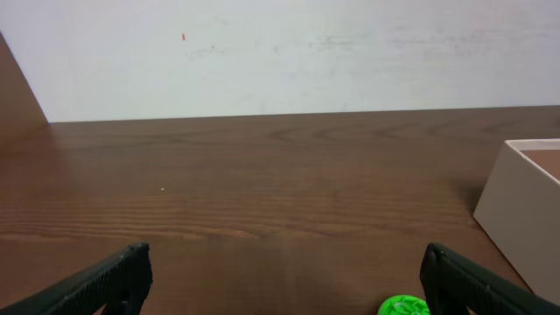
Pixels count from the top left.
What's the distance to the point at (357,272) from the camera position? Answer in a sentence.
Measured from the camera, the point at (357,272) is 28.0cm away.

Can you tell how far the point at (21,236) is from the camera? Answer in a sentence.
The camera sees the point at (21,236) at a depth of 33.8cm.

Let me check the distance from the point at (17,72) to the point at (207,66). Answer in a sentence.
From the point at (17,72) to the point at (207,66) it is 39.3cm.

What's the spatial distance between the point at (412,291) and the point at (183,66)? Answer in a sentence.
The real-world distance between the point at (412,291) and the point at (183,66) is approximately 54.6cm.

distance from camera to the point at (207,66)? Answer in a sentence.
Relative to the camera, the point at (207,66) sits at a depth of 57.4cm.

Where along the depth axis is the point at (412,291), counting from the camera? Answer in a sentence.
The estimated depth of the point at (412,291) from the camera is 26.0cm.

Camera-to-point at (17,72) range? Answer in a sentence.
From where the picture was taken, the point at (17,72) is about 57.9cm away.

